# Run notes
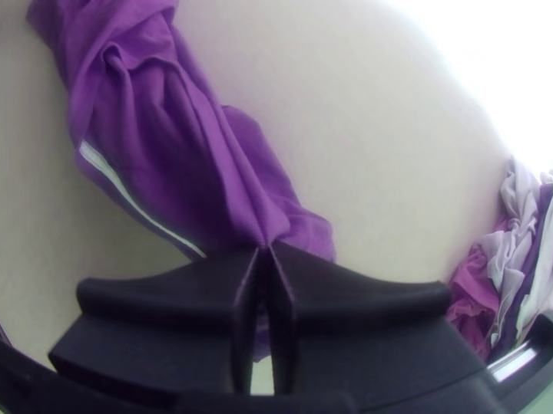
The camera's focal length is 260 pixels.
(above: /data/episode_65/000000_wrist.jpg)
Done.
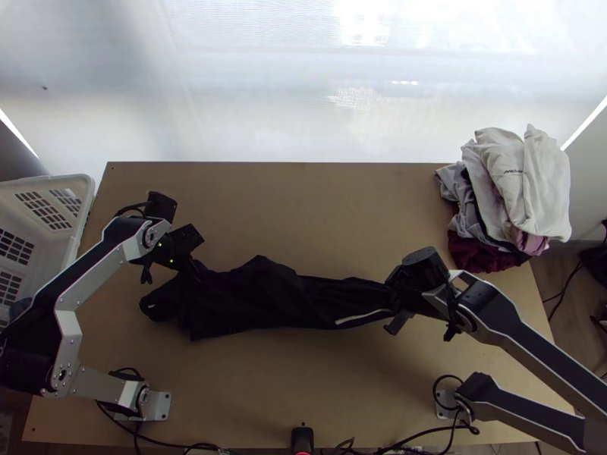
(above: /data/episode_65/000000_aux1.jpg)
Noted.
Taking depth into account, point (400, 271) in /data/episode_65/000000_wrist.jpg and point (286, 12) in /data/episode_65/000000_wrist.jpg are 13.3 inches apart.
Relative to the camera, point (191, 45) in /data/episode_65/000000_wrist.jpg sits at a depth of 9.4 inches.
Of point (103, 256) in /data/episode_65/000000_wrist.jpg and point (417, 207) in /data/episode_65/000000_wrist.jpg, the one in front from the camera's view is point (103, 256) in /data/episode_65/000000_wrist.jpg.
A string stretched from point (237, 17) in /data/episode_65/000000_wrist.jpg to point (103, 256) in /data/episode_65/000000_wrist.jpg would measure 11.9 inches.
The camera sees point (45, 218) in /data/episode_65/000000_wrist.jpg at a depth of 7.2 inches.
